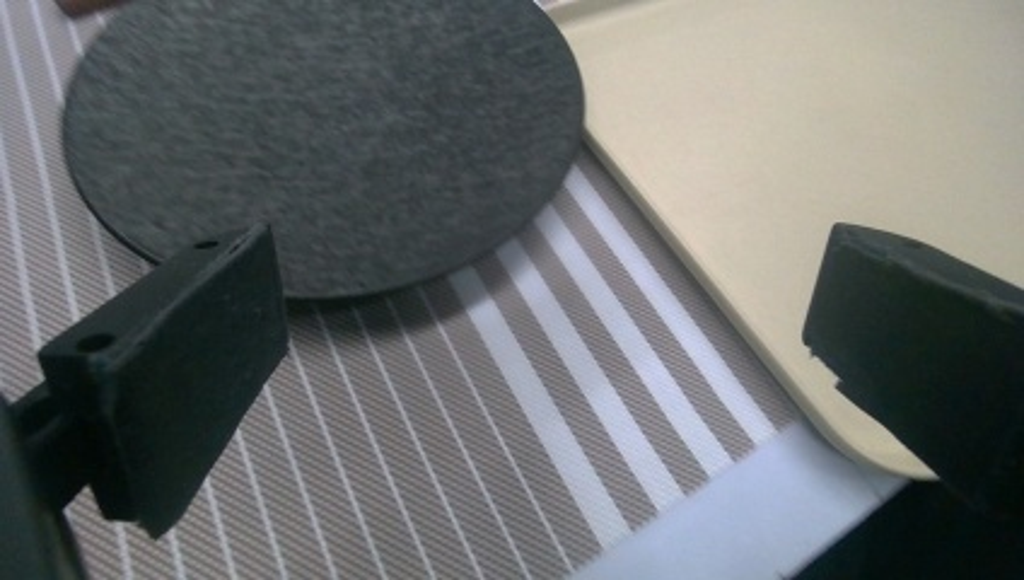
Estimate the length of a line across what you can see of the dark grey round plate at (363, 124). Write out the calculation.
True span ≈ 19.7 cm
Opposite edges: (66, 148), (576, 148)
Apparent span = 576 - 66 = 510 px
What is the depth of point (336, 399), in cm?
18.1
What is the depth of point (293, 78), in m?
0.236
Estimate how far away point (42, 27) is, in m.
0.246
